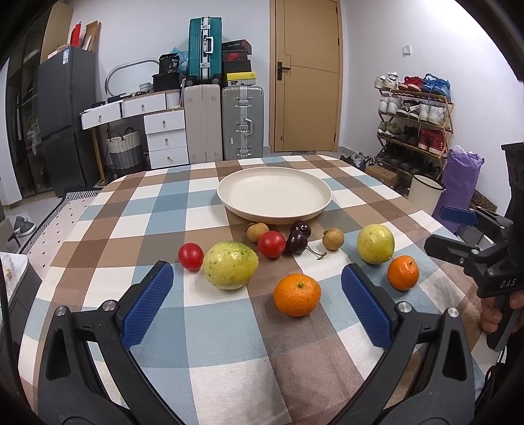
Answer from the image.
[request] If a pointer moved straight across the picture from right to left, would it pass the red tomato at pixel <190, 253> before the small brown fruit at pixel <333, 236>?
[reply] no
[request] If the small brown fruit at pixel <333, 236> were stacked directly on top of the large yellow-green fruit at pixel <230, 263>, which way would the small brown fruit at pixel <333, 236> have to shift sideways in the image: left or right?
[reply] left
